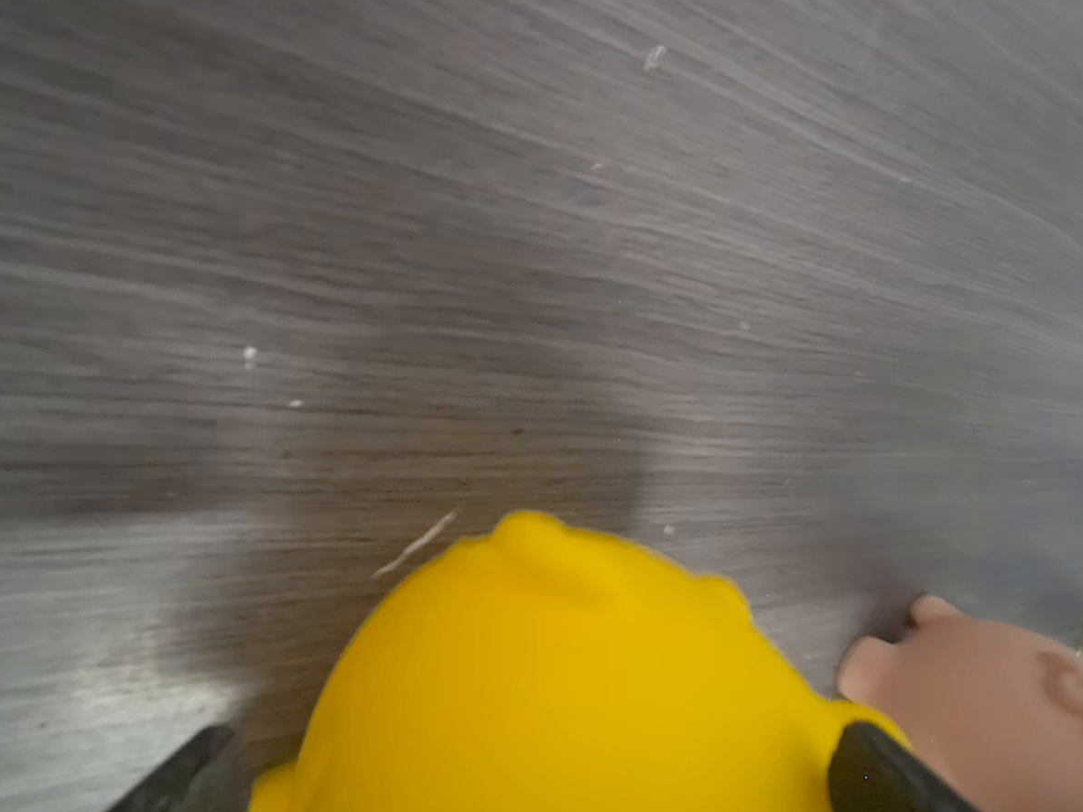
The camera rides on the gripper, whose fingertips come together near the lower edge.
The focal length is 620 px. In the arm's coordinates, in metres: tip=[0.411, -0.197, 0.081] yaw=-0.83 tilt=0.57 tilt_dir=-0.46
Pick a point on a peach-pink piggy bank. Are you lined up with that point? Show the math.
Peach-pink piggy bank: pixel (1013, 715)
Spot straight below the gripper: (391, 574)
Offset right in the picture ≈ 0.206 m
Offset up in the picture ≈ -0.084 m
Picture right, in the arm's axes = (cos(yaw), sin(yaw)) = (cos(-0.83), sin(-0.83)) = (0.675, -0.738)
Picture up, in the arm's axes = (-sin(yaw), cos(yaw)) = (0.738, 0.675)
Move = offset right · picture right + offset up · picture up = 0.206 · (0.675, -0.738) + (-0.084) · (0.738, 0.675) = (0.077, -0.209) m
Target = tip + move = (0.411, -0.197) + (0.077, -0.209) = (0.488, -0.406) m
Distance to move = √(0.077² + (-0.209)²) = 0.223 m
Lined up (within 0.02 m)? 0.223 ≥ 0.02, so no
